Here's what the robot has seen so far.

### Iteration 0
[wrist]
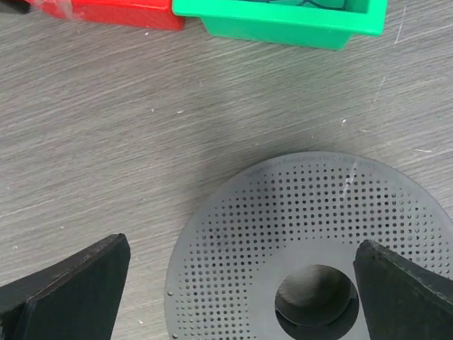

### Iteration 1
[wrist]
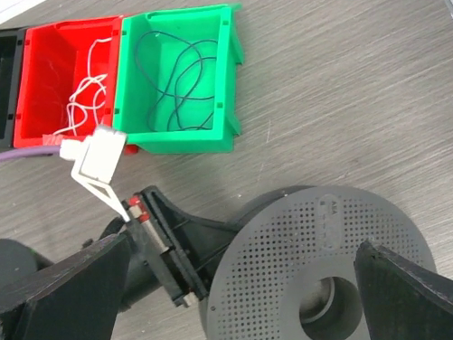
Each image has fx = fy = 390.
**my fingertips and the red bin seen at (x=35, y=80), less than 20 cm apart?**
No

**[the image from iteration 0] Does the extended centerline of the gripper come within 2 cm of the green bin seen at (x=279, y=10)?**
No

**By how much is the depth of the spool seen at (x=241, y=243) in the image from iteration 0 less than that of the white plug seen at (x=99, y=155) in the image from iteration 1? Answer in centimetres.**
5.0 cm

